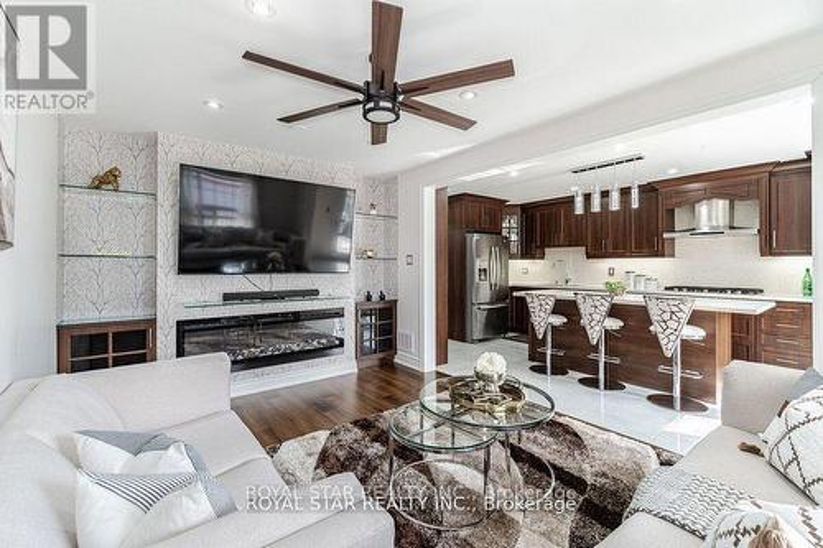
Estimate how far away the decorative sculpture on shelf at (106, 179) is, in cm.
326.8
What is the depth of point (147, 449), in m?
1.032
